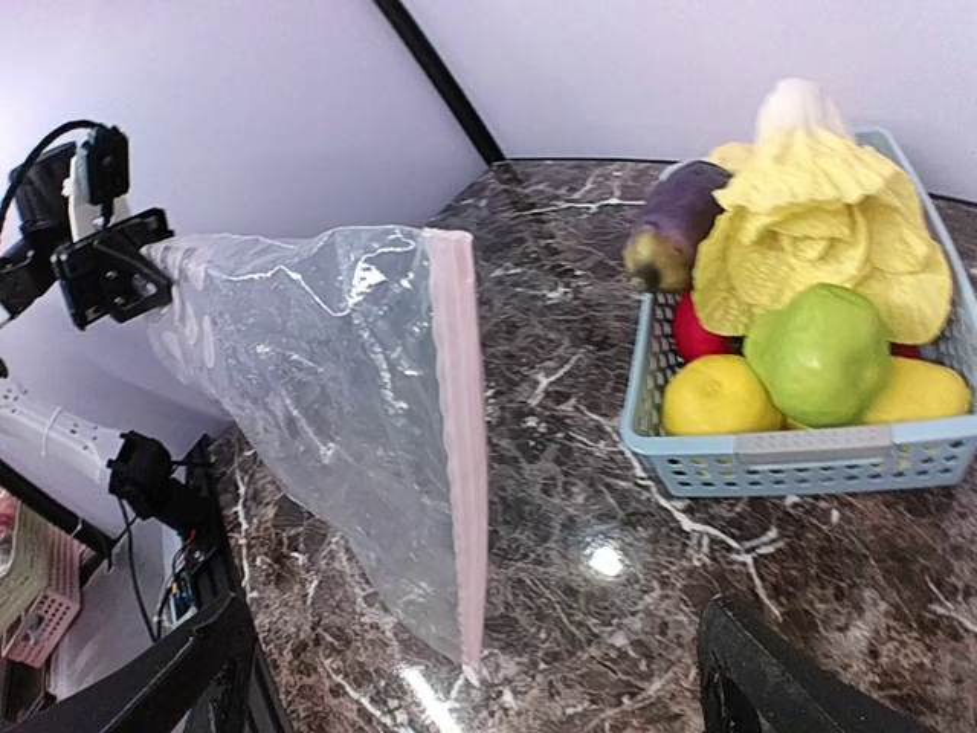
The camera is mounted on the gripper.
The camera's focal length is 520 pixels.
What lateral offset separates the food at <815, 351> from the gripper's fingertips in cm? 15.4 cm right
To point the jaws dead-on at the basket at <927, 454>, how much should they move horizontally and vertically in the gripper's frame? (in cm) 23.2 cm right, 3.7 cm down
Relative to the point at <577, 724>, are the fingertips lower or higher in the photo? Higher
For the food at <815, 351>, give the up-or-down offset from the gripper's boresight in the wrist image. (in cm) 0.6 cm up
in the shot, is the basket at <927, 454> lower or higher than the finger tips Higher
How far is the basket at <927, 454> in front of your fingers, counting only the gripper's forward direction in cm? 9.6 cm
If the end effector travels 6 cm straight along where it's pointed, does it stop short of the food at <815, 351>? Yes
